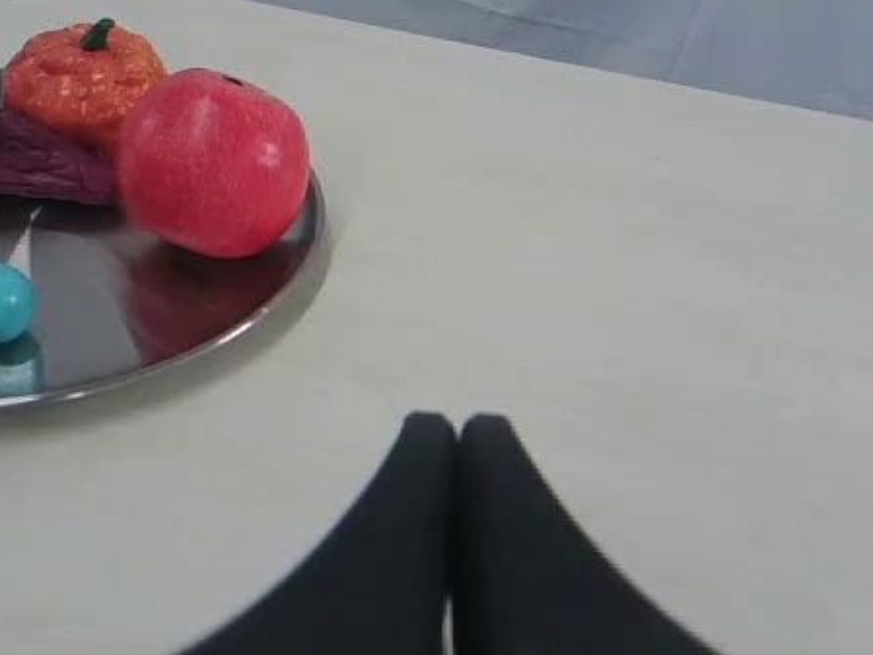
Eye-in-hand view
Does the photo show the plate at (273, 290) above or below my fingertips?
above
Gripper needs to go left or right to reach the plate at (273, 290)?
left
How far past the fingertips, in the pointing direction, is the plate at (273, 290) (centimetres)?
27.7 centimetres
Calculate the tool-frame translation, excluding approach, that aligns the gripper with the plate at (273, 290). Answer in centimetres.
left: 6.8 centimetres / down: 9.0 centimetres
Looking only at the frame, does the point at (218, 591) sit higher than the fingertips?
no
